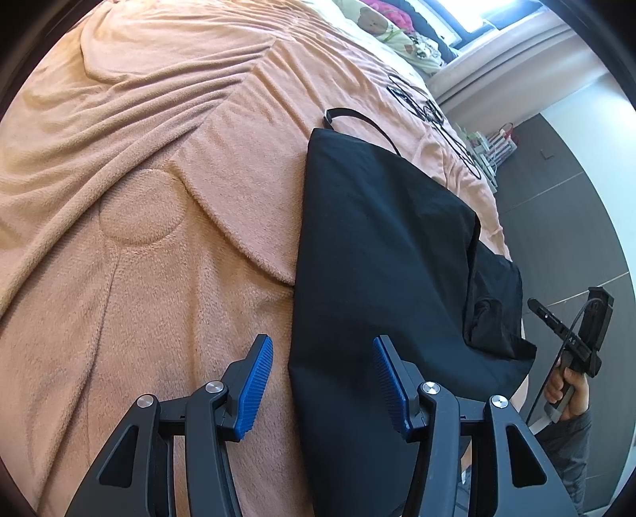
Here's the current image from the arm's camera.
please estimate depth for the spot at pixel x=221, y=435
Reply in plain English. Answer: Measured from the camera, the spot at pixel x=221, y=435 is 62 millimetres away.
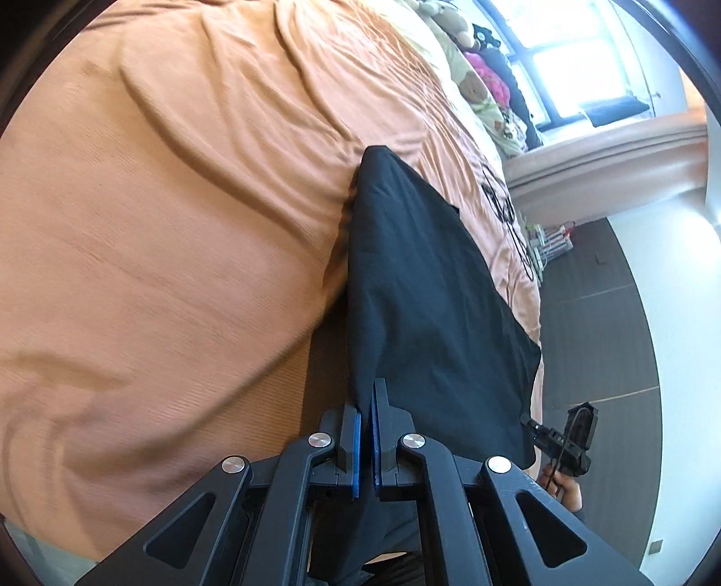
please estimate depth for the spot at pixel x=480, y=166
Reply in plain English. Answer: Measured from the camera, the spot at pixel x=480, y=166 is 664 millimetres away.
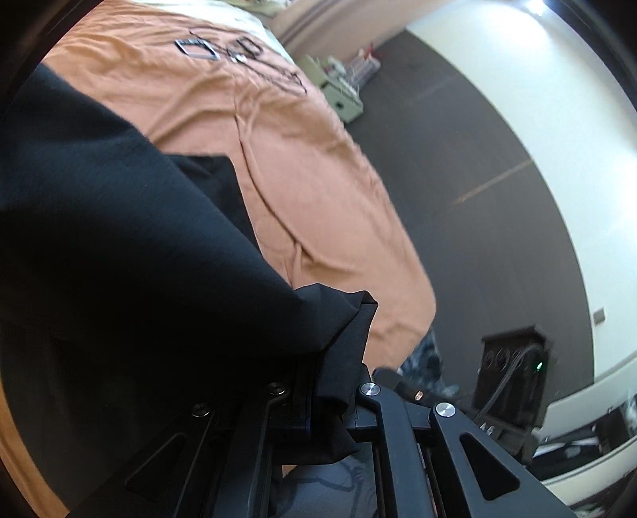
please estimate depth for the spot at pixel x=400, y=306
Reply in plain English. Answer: Measured from the camera, the spot at pixel x=400, y=306 is 438 millimetres away.
